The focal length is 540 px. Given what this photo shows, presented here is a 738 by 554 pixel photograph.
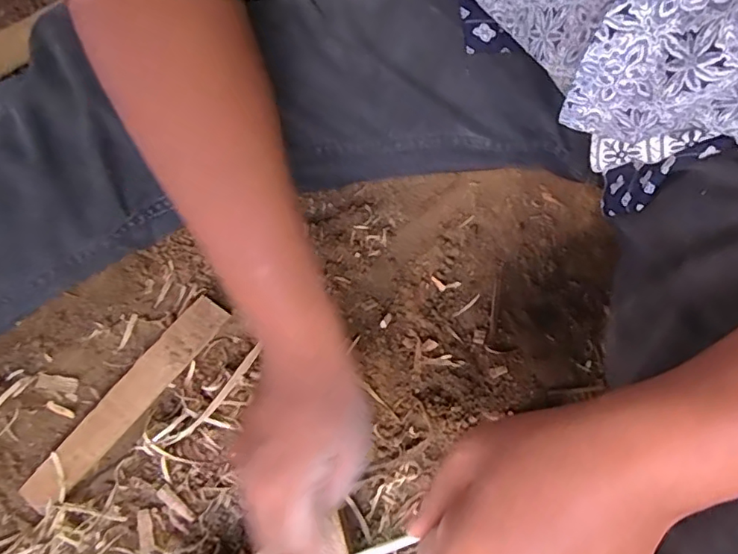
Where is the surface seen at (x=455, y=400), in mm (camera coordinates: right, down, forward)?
(66, 93, 406)

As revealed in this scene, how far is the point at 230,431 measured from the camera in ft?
1.42

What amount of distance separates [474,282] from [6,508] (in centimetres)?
39.8

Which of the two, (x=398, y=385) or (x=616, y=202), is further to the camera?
(x=398, y=385)

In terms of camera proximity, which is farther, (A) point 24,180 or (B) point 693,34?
(A) point 24,180

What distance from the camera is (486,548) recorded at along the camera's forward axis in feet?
0.74

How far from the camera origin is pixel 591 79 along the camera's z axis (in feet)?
0.81

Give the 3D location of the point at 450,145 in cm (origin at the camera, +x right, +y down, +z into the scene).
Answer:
(6.1, -9.7, 40.1)

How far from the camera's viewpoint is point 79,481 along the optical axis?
43.5 centimetres

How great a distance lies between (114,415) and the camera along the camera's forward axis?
443 mm

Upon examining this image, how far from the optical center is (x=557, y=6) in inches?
10.73

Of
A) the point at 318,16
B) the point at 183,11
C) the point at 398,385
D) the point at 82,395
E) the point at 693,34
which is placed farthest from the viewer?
the point at 82,395

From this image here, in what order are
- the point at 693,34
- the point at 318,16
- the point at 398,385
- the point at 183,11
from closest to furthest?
the point at 693,34 → the point at 183,11 → the point at 318,16 → the point at 398,385

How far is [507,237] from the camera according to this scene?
465mm

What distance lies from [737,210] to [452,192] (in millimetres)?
259

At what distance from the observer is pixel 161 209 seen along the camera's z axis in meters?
0.41

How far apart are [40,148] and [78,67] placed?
6.1 cm

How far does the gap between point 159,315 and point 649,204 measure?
392 millimetres

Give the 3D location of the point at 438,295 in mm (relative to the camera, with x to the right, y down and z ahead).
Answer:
(58, 15, 448)

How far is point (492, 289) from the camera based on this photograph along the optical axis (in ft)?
1.44

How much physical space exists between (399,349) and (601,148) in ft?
0.68

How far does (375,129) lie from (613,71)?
182 mm
